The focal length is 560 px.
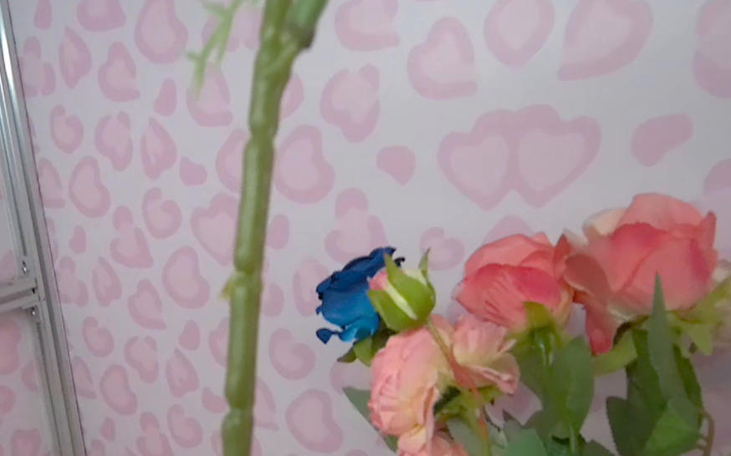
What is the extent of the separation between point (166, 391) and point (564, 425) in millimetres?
513

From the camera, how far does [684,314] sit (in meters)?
0.330

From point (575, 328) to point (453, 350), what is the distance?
0.141 m

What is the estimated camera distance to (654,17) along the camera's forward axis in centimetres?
50.3

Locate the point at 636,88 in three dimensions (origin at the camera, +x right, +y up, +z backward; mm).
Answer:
(192, 92, -510)

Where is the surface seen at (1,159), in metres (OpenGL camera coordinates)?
(-0.485, 0.092, -0.682)

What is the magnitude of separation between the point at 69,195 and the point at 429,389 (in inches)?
23.92

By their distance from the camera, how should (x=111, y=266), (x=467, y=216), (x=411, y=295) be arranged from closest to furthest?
(x=411, y=295)
(x=467, y=216)
(x=111, y=266)

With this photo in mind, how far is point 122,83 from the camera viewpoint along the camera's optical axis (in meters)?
0.649

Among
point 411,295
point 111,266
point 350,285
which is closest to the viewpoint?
point 411,295

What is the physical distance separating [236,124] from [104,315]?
0.312 m

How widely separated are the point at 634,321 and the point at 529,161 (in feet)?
0.731

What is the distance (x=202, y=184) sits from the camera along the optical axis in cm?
63.5

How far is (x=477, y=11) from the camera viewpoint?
53.8 centimetres

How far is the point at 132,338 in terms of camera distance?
2.270ft

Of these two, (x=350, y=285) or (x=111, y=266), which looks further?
(x=111, y=266)

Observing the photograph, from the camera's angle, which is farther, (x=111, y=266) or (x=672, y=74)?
(x=111, y=266)

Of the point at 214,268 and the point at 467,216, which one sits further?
the point at 214,268

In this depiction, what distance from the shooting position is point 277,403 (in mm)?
638

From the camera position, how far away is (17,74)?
0.688 metres

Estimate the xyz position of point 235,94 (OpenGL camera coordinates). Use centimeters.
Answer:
(-14.2, 13.1, -61.1)

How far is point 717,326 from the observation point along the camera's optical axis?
34.0 centimetres

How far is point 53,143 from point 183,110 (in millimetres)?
210
